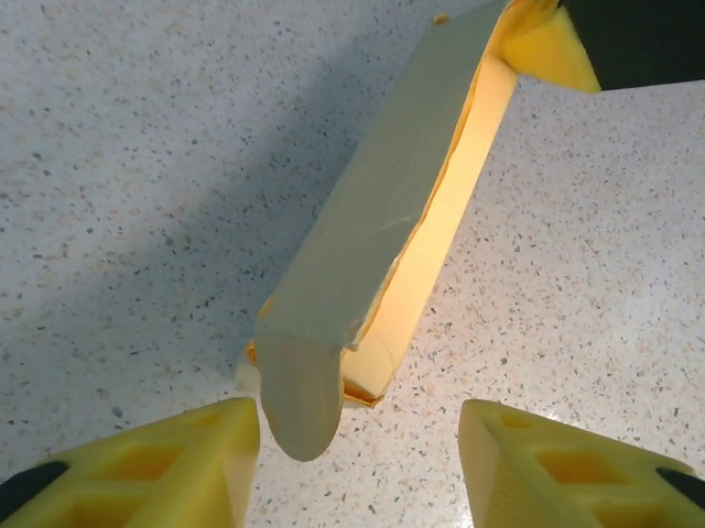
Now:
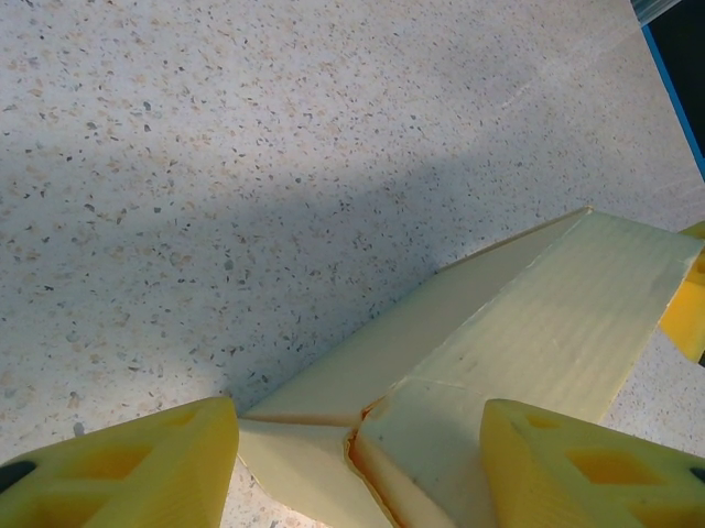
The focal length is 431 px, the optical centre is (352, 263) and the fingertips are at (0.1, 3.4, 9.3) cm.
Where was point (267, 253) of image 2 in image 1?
[197, 215]
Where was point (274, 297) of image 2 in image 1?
[221, 245]
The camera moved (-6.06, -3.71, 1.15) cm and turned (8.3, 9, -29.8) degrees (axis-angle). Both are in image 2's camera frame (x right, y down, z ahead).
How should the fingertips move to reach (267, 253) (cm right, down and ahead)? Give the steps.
In image 1: (197, 215)
Lens distortion: small
With the camera's turn undone = (197, 215) rotated by (-8.3, -9, 29.8) degrees = (154, 182)
Disparity in x = 154 - 267 = -113 px
Pixels from centre = 154 - 352 = -198 px
Depth = (focal length * move right - pixels from centre * move ahead) / disparity = (431 * (-6.06) - (-198) * 1.15) / (-113) = (-2611.86 - (-227.7)) / (-113) = -2384.16 / (-113) = 21.1 cm
Right of the camera = (x - centre x) * depth / focal length = (267 - 352) * 21.1 / 431 = -4.2 cm
Down from the camera = (y - centre y) * depth / focal length = (253 - 263) * 21.1 / 431 = -0.5 cm
From the fingertips = (right, down, depth) - fingertips = (-4.2, -0.5, 21.1) - (0.1, 3.4, 9.3) = (-4.3, -3.9, 11.8) cm
Would the fingertips close on that exact spot? no
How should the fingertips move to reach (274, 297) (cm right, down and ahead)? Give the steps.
In image 1: (221, 245)
Lens distortion: small
With the camera's turn undone = (221, 245) rotated by (-8.3, -9, 29.8) degrees = (159, 222)
Disparity in x = 159 - 274 = -115 px
Pixels from centre = 159 - 352 = -193 px
Depth = (focal length * move right - pixels from centre * move ahead) / disparity = (431 * (-6.06) - (-193) * 1.15) / (-115) = (-2611.86 - (-221.95)) / (-115) = -2389.91 / (-115) = 20.8 cm
Right of the camera = (x - centre x) * depth / focal length = (274 - 352) * 20.8 / 431 = -3.8 cm
Down from the camera = (y - centre y) * depth / focal length = (297 - 263) * 20.8 / 431 = 1.6 cm
From the fingertips = (right, down, depth) - fingertips = (-3.8, 1.6, 20.8) - (0.1, 3.4, 9.3) = (-3.9, -1.8, 11.5) cm
Would the fingertips close on that exact spot? no
